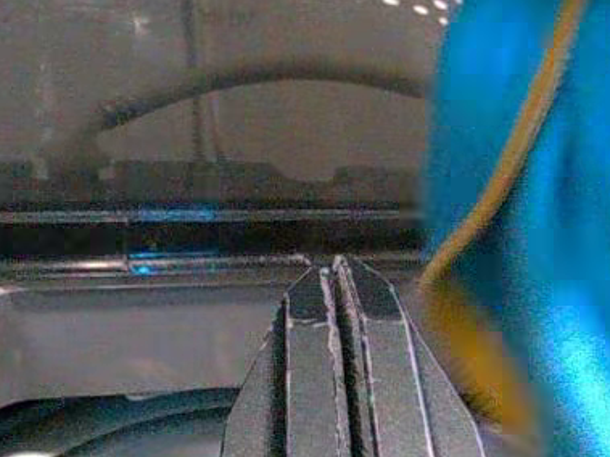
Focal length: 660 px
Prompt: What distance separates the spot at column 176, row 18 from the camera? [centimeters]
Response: about 29.7 cm

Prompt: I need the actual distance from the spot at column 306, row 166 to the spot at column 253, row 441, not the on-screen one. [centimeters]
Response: about 27.9 cm

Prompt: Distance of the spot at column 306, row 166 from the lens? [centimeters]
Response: about 34.9 cm

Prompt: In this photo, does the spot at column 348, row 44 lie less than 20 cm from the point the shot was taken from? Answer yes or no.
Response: no

